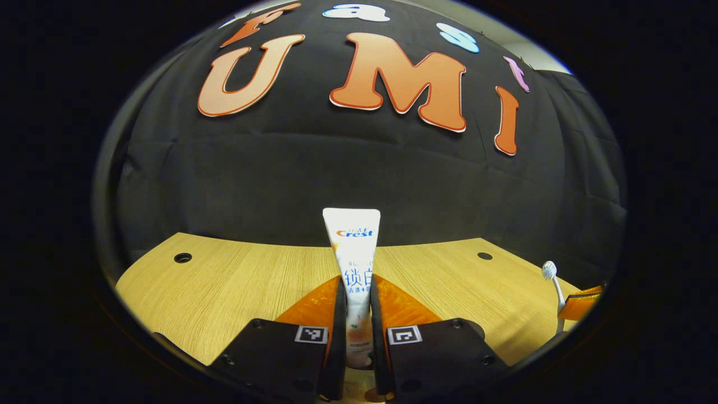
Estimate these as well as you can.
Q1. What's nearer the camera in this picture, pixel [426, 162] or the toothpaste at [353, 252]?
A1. Depth-wise, of pixel [426, 162] and the toothpaste at [353, 252], the nearer is the toothpaste at [353, 252].

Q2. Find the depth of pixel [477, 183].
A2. From the viewpoint of this photo, pixel [477, 183] is 47.3 centimeters away.

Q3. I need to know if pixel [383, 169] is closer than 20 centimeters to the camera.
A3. No.

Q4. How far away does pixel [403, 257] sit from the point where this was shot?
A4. Measured from the camera, pixel [403, 257] is 45.0 centimeters away.

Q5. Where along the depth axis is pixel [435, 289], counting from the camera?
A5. The distance from the camera to pixel [435, 289] is 31.8 centimeters.

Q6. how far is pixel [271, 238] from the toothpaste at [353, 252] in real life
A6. The actual distance between the toothpaste at [353, 252] and pixel [271, 238] is close to 38.2 centimeters.

